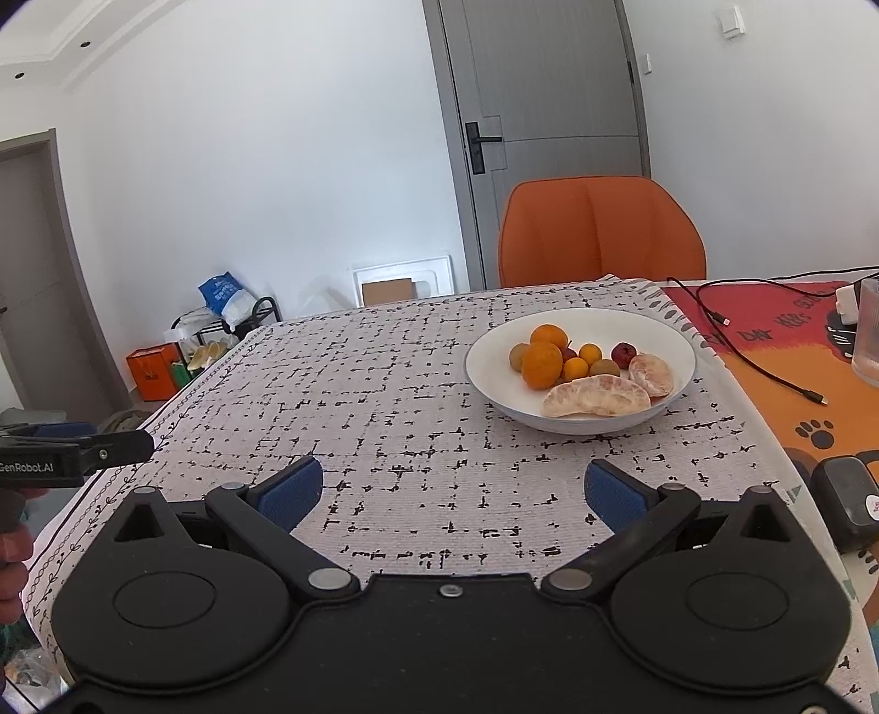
At a 6.4 centimeters opening, is the fruit near <541, 363> narrow enough for the gripper fingers? -> Yes.
Could you work out how the white plate near <669, 345> must move to reach the orange near <548, 333>, in terms of the camera's left/right, up/down and forward/back? (Unit: cm) Count left and up and forward as positive. -> +10.8, +1.3, +5.3
